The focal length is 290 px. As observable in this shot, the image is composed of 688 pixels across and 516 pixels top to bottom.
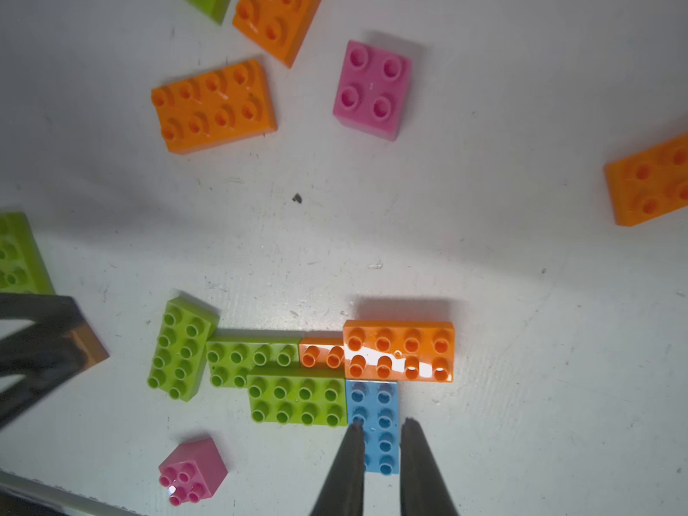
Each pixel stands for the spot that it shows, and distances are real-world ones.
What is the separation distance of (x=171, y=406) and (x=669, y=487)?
13.35 inches

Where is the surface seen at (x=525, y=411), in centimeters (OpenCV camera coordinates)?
(11.5, 9.1, 18.0)

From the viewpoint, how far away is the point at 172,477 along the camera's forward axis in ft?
0.661

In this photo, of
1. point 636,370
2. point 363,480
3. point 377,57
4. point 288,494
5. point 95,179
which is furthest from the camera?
point 288,494

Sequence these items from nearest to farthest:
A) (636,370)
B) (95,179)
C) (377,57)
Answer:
(377,57) → (636,370) → (95,179)

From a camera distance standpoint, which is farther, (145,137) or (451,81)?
(145,137)

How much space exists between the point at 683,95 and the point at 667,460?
0.198 m

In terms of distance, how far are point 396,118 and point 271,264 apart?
0.106 metres

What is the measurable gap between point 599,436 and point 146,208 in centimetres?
31.5

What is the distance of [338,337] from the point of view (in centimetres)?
18.7

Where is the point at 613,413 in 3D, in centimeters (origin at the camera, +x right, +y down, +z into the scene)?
(16.6, 8.9, 17.3)

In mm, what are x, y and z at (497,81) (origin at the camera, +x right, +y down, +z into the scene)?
(78, -84, 147)

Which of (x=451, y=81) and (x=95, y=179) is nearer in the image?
(x=451, y=81)

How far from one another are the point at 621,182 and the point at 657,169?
0.051 feet

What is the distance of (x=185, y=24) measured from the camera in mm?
160

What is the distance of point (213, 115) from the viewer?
0.158 metres

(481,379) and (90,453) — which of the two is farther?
(90,453)

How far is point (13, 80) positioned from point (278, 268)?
0.628ft

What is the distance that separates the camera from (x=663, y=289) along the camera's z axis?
0.510 feet

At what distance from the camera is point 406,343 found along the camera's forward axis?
0.165 meters

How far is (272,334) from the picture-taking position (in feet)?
0.631

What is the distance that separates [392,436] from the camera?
180 millimetres

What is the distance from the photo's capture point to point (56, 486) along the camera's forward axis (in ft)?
0.813
